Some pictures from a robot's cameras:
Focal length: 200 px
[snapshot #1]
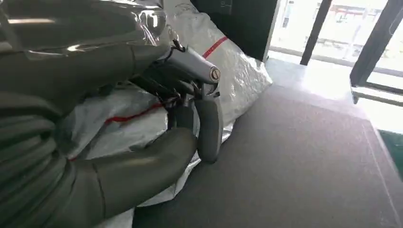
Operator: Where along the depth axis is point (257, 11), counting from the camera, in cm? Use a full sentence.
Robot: From the viewpoint of this photo, point (257, 11) is 24.8 cm away.
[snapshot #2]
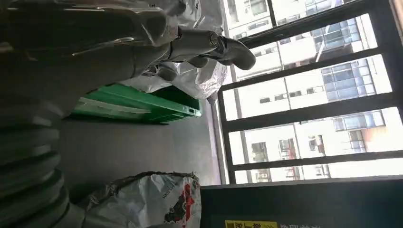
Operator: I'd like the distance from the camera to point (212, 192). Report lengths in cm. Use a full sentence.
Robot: From the look of it, point (212, 192) is 40.5 cm from the camera.
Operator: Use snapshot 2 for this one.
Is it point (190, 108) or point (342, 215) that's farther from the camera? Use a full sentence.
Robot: Between point (342, 215) and point (190, 108), the one that lies farther from the camera is point (190, 108).
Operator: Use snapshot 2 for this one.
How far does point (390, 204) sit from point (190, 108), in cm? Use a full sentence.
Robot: The segment joining point (190, 108) and point (390, 204) has a length of 35.6 cm.
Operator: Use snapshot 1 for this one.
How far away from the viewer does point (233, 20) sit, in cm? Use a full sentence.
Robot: Point (233, 20) lies at roughly 26.5 cm from the camera.
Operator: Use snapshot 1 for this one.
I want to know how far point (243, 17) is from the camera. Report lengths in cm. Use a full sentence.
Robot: The range from the camera to point (243, 17) is 25.8 cm.
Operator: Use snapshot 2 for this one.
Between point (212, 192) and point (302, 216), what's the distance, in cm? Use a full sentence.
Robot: The estimated distance from point (302, 216) to point (212, 192) is 16.3 cm.
